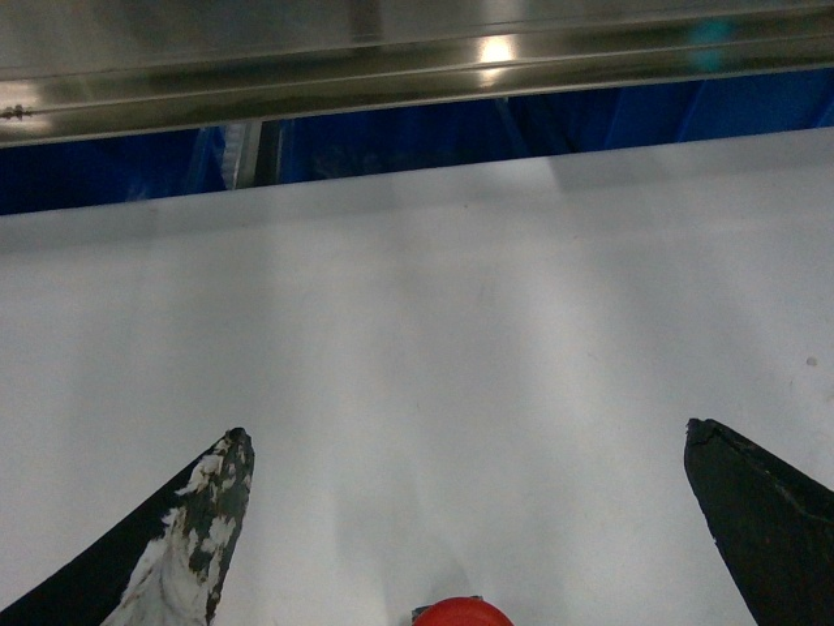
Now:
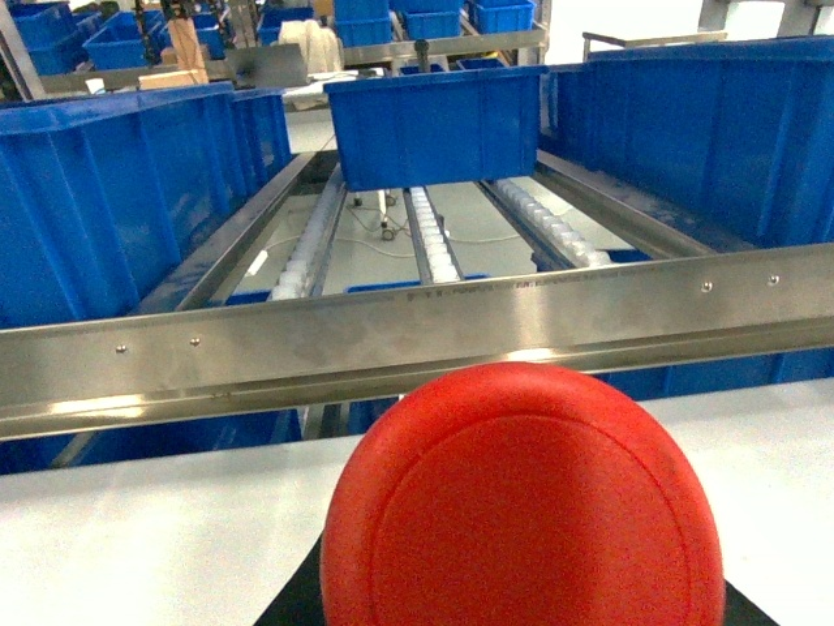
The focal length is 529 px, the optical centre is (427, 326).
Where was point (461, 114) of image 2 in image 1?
out of view
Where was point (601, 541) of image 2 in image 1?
on the gripper
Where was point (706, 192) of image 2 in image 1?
out of view
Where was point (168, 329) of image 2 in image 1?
out of view
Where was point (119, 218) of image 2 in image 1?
out of view
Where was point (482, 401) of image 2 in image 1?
moved
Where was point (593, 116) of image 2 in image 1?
out of view
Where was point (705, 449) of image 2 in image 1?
[772, 215]
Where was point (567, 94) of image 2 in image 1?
out of view
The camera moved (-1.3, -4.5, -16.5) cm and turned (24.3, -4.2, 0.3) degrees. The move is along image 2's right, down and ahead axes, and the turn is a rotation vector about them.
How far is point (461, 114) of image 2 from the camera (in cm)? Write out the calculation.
Same point in image 1: out of view, so can't triangulate
Depth by eye ≈ 80.5 cm
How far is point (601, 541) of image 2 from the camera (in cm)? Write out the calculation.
Same point in image 1: it moves with the camera, so can't triangulate
Depth by eye ≈ 6.8 cm
